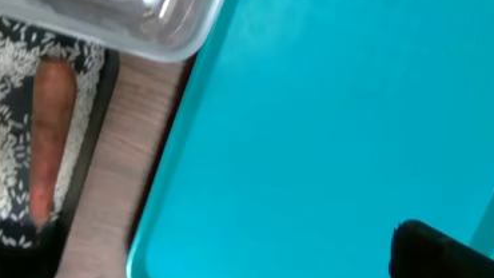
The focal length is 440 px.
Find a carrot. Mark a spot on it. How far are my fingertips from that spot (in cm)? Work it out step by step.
Where the fingertips would meet: pixel (182, 237), depth ~ 9.5 cm
Carrot: pixel (56, 90), depth ~ 27.3 cm
Forward = object depth - fingertip depth = 27.3 - 9.5 = 17.8 cm
Right of the fingertips ~ -8.1 cm
Down from the fingertips ~ -2.9 cm
Straight-line distance = sqrt(forward**2 + right**2 + down**2) = sqrt(17.8**2 + (-8.1)**2 + (-2.9)**2) = 19.8 cm
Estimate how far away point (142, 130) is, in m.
0.315
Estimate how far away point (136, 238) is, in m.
0.317
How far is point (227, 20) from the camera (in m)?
0.305
